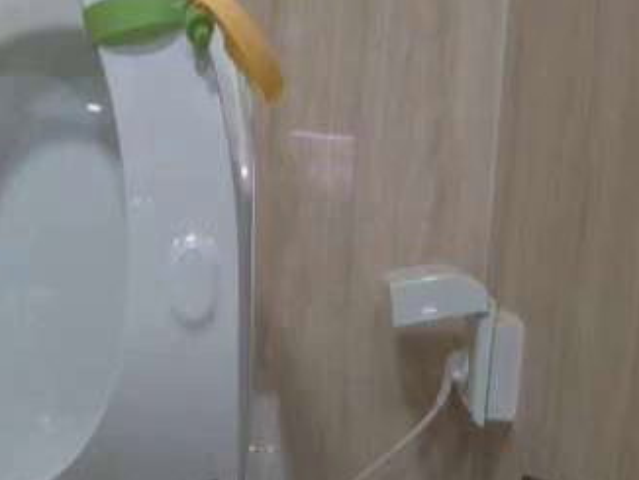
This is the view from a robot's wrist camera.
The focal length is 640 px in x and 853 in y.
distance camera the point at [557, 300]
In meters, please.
about 0.694 m
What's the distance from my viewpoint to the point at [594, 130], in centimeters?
about 64.1 cm
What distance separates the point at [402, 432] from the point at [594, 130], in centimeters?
about 38.3 cm
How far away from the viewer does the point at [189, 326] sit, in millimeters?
about 429 mm
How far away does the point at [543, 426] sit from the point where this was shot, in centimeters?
about 70.8 cm
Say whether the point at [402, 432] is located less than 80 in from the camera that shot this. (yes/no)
yes
